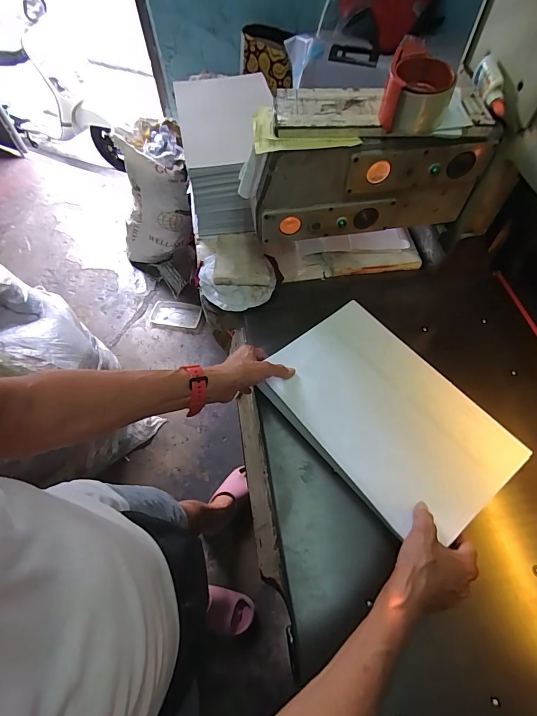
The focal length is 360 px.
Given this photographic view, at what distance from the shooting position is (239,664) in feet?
3.623

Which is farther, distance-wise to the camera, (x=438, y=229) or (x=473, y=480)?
(x=438, y=229)

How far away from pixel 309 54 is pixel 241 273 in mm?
795

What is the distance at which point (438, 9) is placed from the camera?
94.1 cm

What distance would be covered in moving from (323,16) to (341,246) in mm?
772

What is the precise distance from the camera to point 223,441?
149.7 centimetres

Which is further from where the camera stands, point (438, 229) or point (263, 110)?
point (438, 229)

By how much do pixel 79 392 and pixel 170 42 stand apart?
1731 mm

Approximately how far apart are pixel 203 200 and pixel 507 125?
0.538m

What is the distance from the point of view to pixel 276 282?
74.7 centimetres

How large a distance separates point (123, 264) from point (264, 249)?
1585mm

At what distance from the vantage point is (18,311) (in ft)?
3.494

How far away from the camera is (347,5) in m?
0.916

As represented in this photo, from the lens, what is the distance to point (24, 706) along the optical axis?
0.193 metres

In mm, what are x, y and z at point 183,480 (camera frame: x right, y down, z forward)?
(-339, 487, 1422)

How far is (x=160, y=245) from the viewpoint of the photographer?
193.3cm

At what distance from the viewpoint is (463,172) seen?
1.921ft

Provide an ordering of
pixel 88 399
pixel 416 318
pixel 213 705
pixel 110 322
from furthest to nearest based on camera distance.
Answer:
pixel 110 322 > pixel 213 705 > pixel 416 318 > pixel 88 399

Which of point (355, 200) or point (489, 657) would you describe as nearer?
point (489, 657)

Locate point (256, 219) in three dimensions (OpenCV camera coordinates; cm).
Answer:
(-2.1, -24.0, 61.9)

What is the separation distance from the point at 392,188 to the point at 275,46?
0.979 m

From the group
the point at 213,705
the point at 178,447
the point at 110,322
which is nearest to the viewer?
the point at 213,705

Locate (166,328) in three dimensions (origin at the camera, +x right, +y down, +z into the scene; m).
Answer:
(-0.522, -0.152, 1.831)
